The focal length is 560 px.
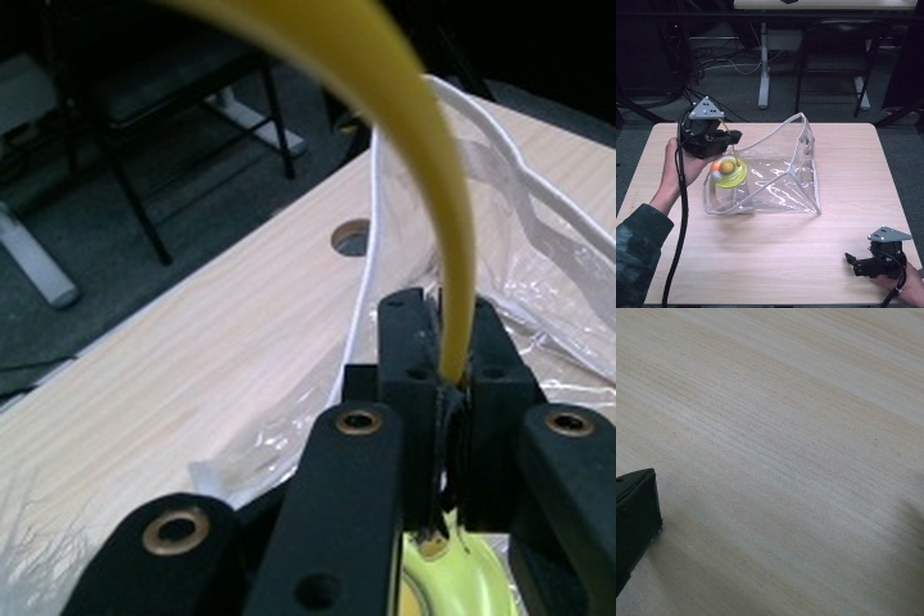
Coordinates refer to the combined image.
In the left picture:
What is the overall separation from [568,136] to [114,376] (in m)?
0.492

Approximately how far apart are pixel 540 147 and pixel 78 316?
1.214 metres

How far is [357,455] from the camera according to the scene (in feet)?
0.221

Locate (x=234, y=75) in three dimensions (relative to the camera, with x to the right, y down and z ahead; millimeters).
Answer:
(-158, -515, 1264)

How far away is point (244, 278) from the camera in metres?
0.510

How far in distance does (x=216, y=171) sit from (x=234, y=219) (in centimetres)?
24.0

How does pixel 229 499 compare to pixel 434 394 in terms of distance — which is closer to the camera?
pixel 434 394

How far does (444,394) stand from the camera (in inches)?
3.34

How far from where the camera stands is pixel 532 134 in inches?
22.34

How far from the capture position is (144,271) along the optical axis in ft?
4.951

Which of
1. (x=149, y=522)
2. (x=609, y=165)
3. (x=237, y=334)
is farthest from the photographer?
(x=609, y=165)

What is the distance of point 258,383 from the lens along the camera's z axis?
1.424 feet

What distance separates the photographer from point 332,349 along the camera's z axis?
0.440 meters

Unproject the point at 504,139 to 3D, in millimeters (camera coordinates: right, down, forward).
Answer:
(89, -77, 244)

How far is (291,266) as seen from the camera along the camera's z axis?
1.667 feet

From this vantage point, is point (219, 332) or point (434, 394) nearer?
point (434, 394)

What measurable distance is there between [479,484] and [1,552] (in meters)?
0.400
